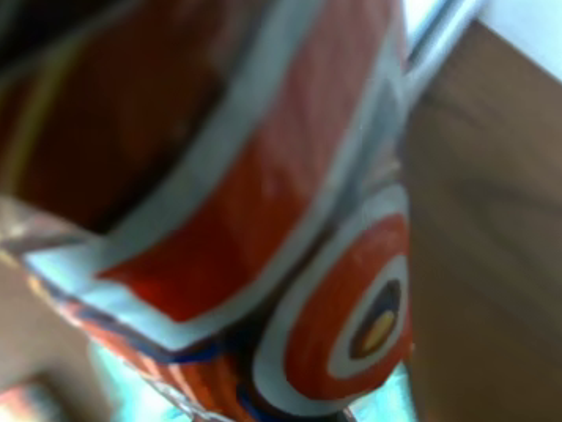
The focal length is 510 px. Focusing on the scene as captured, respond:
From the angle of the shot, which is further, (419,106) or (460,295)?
(419,106)

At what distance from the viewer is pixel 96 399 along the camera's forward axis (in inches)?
8.94

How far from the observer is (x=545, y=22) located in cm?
31.6

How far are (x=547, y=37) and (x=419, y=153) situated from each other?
11.5cm

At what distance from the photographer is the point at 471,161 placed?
0.306 metres

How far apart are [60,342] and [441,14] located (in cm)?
22.5

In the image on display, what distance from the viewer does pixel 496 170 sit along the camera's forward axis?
12.11 inches

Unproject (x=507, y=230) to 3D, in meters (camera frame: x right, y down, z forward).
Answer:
(0.130, 0.011, 0.298)

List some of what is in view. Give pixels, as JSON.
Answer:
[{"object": "snack packet", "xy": [232, 164]}]

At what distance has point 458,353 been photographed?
10.72 inches

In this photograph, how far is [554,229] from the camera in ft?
1.005

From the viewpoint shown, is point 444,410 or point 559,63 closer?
point 444,410

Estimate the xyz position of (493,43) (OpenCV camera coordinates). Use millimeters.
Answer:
(136, -108, 333)

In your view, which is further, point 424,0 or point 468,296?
point 468,296

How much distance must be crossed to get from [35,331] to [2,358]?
0.018 metres

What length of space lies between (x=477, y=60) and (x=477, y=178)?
8.0 cm

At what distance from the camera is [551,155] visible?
32.0cm

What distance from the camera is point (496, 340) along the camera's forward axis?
0.915 ft
